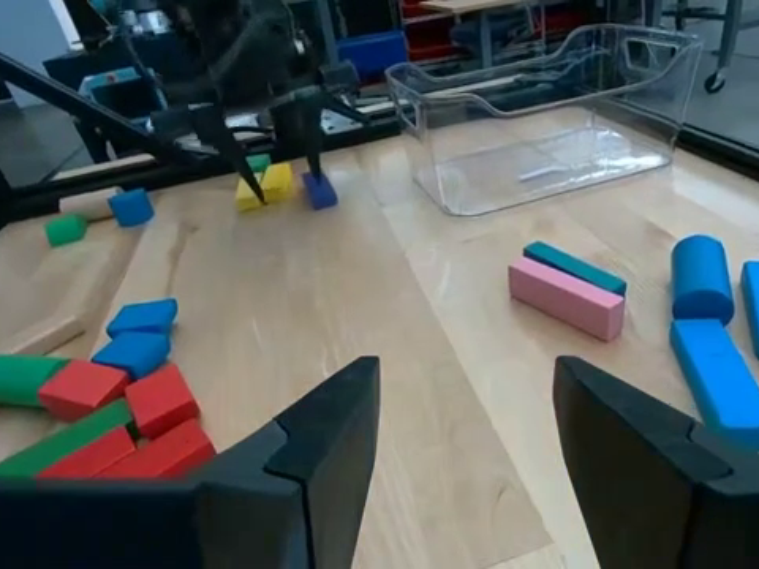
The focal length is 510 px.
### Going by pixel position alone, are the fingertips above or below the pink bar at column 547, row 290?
below

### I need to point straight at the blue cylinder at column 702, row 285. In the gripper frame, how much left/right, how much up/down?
right: 0.141 meters and down: 0.041 meters

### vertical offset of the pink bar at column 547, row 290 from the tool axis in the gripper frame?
down: 0.055 meters

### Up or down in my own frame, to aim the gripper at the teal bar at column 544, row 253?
down

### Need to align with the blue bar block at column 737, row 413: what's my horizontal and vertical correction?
right: 0.127 meters and down: 0.074 meters

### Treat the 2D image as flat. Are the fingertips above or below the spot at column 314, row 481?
above

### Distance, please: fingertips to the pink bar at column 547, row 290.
approx. 0.212 meters

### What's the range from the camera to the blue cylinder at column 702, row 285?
approx. 0.276 meters

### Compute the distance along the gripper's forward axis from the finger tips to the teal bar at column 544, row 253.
approx. 0.221 meters

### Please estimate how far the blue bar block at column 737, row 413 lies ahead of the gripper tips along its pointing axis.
approx. 0.093 meters

